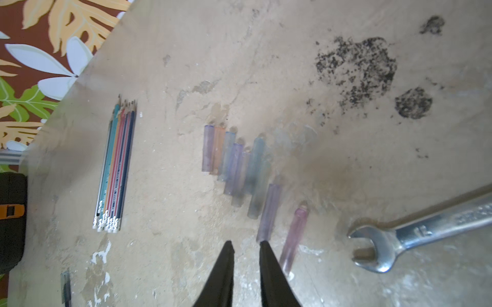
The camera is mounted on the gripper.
The estimated depth of the steel wrench at pixel x=419, y=232 from the camera is 10.1 cm.
For the arm to point straight at the steel wrench at pixel x=419, y=232, its up/down shift in the gripper's own frame is 0.3 cm up.
